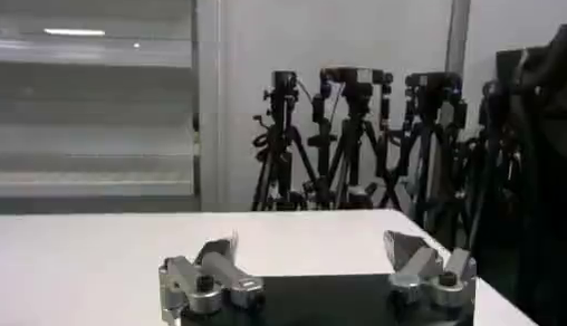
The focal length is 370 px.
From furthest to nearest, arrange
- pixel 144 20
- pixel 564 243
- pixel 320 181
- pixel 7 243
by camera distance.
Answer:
pixel 144 20, pixel 320 181, pixel 564 243, pixel 7 243

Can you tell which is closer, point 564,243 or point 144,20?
point 564,243

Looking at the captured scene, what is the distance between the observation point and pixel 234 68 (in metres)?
1.566

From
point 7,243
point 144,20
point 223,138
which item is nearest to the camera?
point 7,243

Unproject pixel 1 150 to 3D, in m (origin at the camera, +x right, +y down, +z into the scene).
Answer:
(-1.020, -0.046, 1.392)

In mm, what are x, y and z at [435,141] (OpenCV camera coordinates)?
(553, -79, 1308)

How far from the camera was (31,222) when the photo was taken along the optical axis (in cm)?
60.0

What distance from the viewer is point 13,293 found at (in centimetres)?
40.1

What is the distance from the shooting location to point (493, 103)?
1273mm

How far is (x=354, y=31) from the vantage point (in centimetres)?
161.9

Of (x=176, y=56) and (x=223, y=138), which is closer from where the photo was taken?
(x=176, y=56)

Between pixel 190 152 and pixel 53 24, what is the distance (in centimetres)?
66.0

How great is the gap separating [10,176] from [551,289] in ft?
4.680

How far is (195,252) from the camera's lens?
0.501m

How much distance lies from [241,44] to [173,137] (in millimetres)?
486

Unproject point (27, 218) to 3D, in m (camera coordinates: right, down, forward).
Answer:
(-0.417, 0.090, 0.622)

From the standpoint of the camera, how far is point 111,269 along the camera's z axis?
451 millimetres

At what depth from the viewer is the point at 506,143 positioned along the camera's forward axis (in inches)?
49.04

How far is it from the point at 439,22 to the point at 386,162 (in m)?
0.776

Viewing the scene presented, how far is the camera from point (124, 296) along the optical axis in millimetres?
396

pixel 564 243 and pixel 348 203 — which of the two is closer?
pixel 564 243

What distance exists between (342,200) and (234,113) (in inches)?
24.90

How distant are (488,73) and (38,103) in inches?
74.87
